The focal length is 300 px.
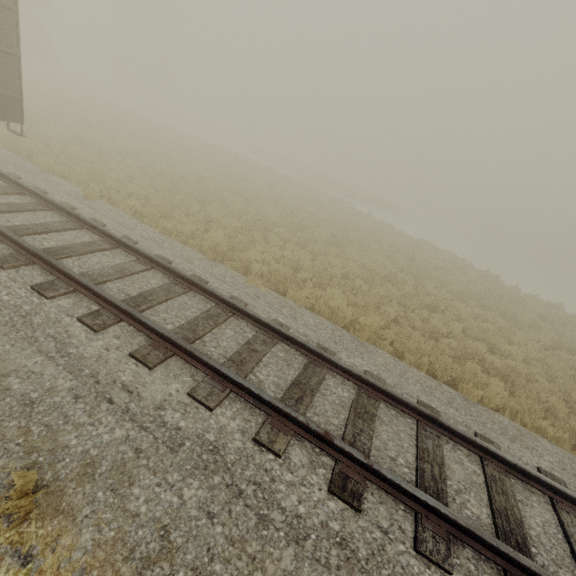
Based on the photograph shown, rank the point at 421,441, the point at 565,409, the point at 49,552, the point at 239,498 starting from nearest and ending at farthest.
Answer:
the point at 49,552 < the point at 239,498 < the point at 421,441 < the point at 565,409

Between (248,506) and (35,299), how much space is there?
4034 millimetres

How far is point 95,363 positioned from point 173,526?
2128 millimetres

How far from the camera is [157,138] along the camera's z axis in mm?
22262

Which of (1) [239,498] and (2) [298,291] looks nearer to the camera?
(1) [239,498]

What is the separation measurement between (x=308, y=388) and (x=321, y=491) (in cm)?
143

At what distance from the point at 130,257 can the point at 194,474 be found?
460cm

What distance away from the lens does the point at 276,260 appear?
9.94 meters

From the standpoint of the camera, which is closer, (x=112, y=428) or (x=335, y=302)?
(x=112, y=428)

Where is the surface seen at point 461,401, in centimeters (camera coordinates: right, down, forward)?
(346, 227, 594)

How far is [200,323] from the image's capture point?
4965mm

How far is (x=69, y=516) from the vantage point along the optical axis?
8.27 feet

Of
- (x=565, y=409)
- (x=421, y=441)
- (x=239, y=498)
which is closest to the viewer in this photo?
(x=239, y=498)

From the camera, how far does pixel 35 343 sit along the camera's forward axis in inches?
150

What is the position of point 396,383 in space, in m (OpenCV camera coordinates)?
(1.99, 1.75, 5.49)

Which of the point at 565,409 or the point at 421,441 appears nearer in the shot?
the point at 421,441

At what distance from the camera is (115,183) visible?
10497mm

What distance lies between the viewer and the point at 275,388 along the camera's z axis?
4.35m

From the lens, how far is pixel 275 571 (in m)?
2.63

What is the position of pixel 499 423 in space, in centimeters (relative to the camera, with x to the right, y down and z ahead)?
(409, 261, 575)

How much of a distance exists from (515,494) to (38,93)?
33565 mm
